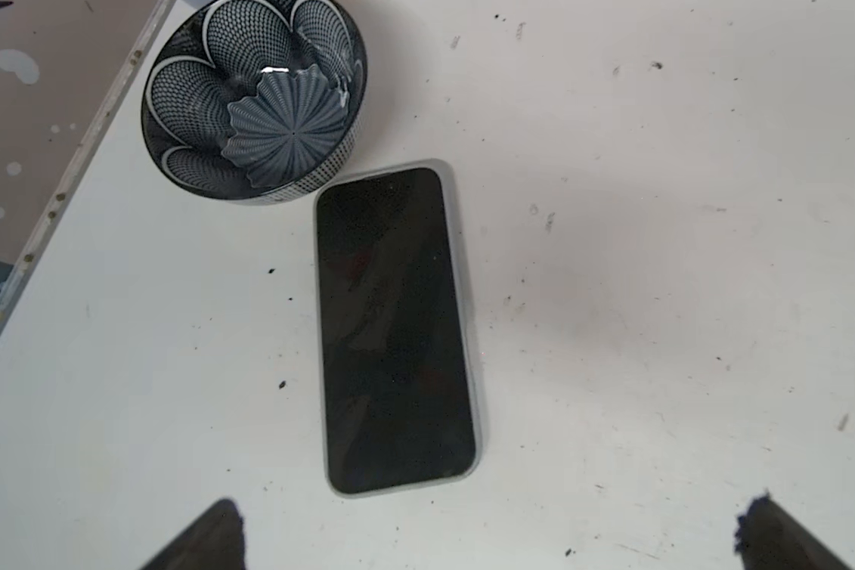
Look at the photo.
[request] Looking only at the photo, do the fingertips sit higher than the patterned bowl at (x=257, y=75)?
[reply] No.
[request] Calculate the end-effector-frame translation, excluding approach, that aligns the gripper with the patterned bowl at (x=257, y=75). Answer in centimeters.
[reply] Just 12.8 cm left and 3.2 cm up.
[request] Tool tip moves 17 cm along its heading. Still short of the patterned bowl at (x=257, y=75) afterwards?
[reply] Yes
